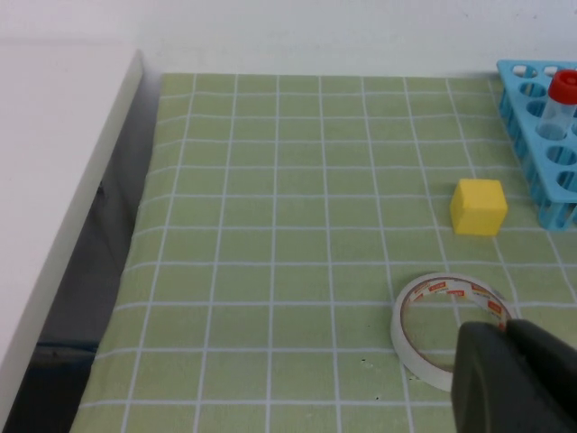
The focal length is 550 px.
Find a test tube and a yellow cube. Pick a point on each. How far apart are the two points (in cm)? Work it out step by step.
Test tube: pixel (557, 119), depth: about 51.6 cm
Yellow cube: pixel (478, 203), depth: about 49.3 cm
Difference across the image: about 11.3 cm
Depth difference = 51.6 - 49.3 = 2.3 cm
Distance = sqrt(difference across the image^2 + depth difference^2) = sqrt(11.3^2 + 2.3^2) = 11.5 cm
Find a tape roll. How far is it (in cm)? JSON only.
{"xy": [462, 286], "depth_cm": 45.9}
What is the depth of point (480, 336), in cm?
10.4
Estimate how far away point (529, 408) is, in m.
0.08
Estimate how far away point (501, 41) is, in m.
0.66
